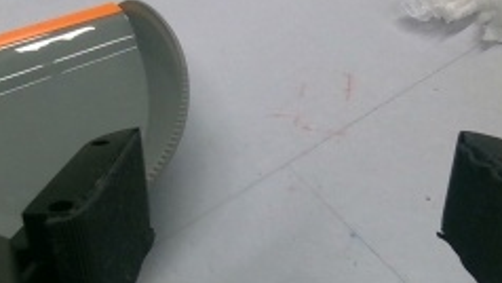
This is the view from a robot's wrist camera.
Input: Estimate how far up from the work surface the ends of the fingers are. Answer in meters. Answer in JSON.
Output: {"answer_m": 0.070}
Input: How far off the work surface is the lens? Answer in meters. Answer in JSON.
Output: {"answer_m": 0.158}
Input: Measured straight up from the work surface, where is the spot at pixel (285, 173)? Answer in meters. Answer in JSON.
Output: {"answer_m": 0.000}
